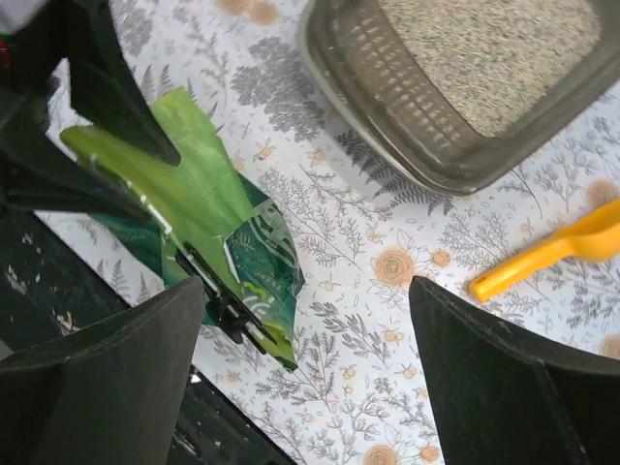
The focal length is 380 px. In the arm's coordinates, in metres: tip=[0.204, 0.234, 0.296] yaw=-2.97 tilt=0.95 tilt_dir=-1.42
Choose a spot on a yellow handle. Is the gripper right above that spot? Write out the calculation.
Yellow handle: at (539, 257)
Going straight down, the gripper lands at: (303, 273)
Error right in the image ≈ 0.255 m
Error up in the image ≈ 0.019 m
Image right, in the arm's axes = (cos(yaw), sin(yaw)) = (cos(-2.97), sin(-2.97)) = (-0.985, -0.171)
Image up, in the arm's axes = (-sin(yaw), cos(yaw)) = (0.171, -0.985)
Move = error right × image right + error up × image up = 0.255 × (-0.985, -0.171) + 0.019 × (0.171, -0.985) = (-0.248, -0.062) m
Goal = tip + move = (0.204, 0.234) + (-0.248, -0.062) = (-0.044, 0.172) m
Length of the move = √((-0.248)² + (-0.062)²) = 0.256 m
Lined up (within 0.02 m)? 0.256 ≥ 0.02, so no
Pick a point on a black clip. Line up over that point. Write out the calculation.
Black clip: at (227, 309)
Going straight down, the gripper lands at: (303, 273)
Error right in the image ≈ -0.050 m
Error up in the image ≈ -0.021 m
Image right, in the arm's axes = (cos(yaw), sin(yaw)) = (cos(-2.97), sin(-2.97)) = (-0.985, -0.171)
Image up, in the arm's axes = (-sin(yaw), cos(yaw)) = (0.171, -0.985)
Move = error right × image right + error up × image up = -0.050 × (-0.985, -0.171) + (-0.021) × (0.171, -0.985) = (0.046, 0.029) m
Goal = tip + move = (0.204, 0.234) + (0.046, 0.029) = (0.250, 0.263) m
Length of the move = √(0.046² + 0.029²) = 0.054 m
Lined up before moving (within 0.02 m)? 0.054 ≥ 0.02, so no
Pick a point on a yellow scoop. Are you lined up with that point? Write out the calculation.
Yellow scoop: at (593, 239)
Going straight down, the gripper lands at: (303, 273)
Error right in the image ≈ 0.300 m
Error up in the image ≈ 0.036 m
Image right, in the arm's axes = (cos(yaw), sin(yaw)) = (cos(-2.97), sin(-2.97)) = (-0.985, -0.171)
Image up, in the arm's axes = (-sin(yaw), cos(yaw)) = (0.171, -0.985)
Move = error right × image right + error up × image up = 0.300 × (-0.985, -0.171) + 0.036 × (0.171, -0.985) = (-0.289, -0.087) m
Goal = tip + move = (0.204, 0.234) + (-0.289, -0.087) = (-0.085, 0.147) m
Length of the move = √((-0.289)² + (-0.087)²) = 0.302 m
Lined up (within 0.02 m)? 0.302 ≥ 0.02, so no
